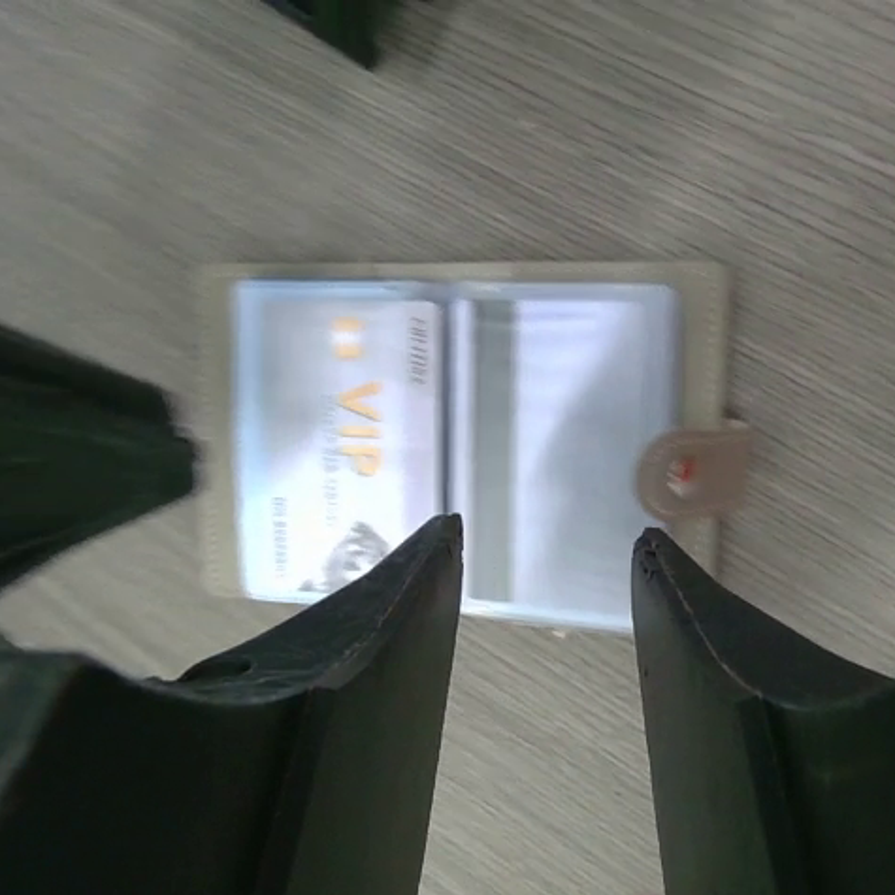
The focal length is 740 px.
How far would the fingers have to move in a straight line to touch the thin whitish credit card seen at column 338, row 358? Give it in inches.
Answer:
3.8 inches
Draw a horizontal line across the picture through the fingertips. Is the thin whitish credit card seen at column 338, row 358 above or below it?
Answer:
above
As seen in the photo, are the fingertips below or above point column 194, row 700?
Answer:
above
